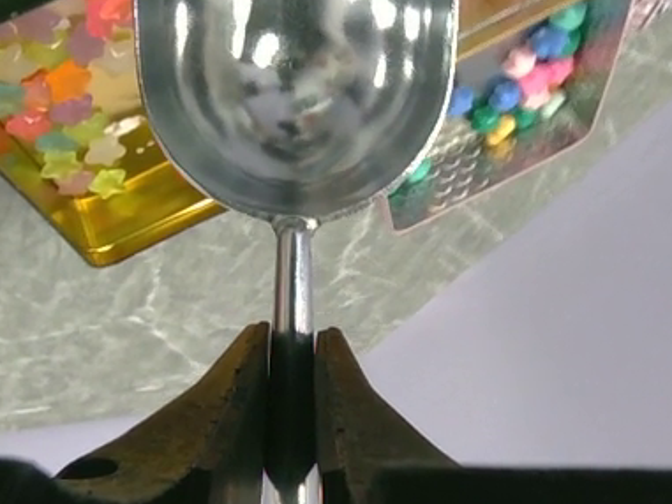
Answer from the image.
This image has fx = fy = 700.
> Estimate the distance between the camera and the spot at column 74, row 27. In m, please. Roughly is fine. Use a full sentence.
Judging by eye, the spot at column 74, row 27 is 0.30 m from the camera.
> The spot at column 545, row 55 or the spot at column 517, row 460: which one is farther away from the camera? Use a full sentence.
Depth comparison of the spot at column 545, row 55 and the spot at column 517, row 460: the farther is the spot at column 517, row 460.
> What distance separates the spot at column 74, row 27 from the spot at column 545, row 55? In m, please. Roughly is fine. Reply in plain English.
Straight-line distance, the spot at column 74, row 27 to the spot at column 545, row 55: 0.30 m.
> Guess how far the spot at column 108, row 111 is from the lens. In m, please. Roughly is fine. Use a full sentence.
The distance between the camera and the spot at column 108, row 111 comes out to 0.35 m.
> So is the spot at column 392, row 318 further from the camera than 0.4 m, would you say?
Yes.
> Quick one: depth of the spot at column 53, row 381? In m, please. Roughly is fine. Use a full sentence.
Looking through the camera, the spot at column 53, row 381 is about 0.57 m away.
